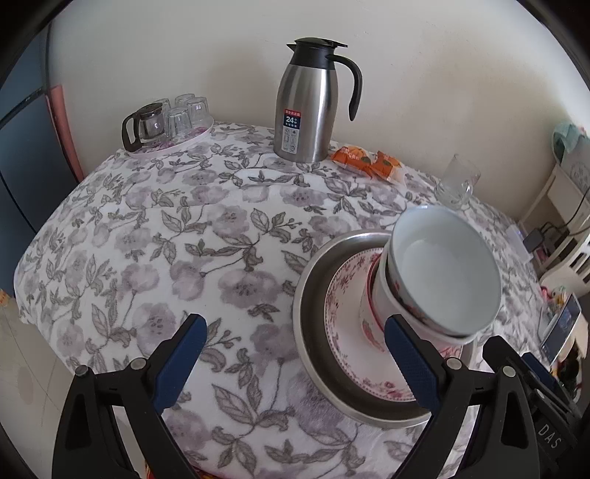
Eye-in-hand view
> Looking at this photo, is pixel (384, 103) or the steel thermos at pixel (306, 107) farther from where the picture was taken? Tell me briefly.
As for pixel (384, 103) and the steel thermos at pixel (306, 107), the farther away is pixel (384, 103).
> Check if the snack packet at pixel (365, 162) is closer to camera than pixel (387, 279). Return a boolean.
false
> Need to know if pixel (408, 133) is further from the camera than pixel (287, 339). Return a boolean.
true
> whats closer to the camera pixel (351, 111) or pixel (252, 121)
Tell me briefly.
Between pixel (252, 121) and pixel (351, 111), the nearer to the camera turns out to be pixel (351, 111).
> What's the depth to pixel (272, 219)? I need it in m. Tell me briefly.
From the lens, pixel (272, 219) is about 0.353 m away.
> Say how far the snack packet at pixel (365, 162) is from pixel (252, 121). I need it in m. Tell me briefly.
Measured in 3D, the distance from the snack packet at pixel (365, 162) to pixel (252, 121) is 0.369 m.
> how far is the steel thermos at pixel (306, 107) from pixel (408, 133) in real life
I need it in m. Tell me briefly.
The estimated distance from the steel thermos at pixel (306, 107) to pixel (408, 133) is 0.314 m.
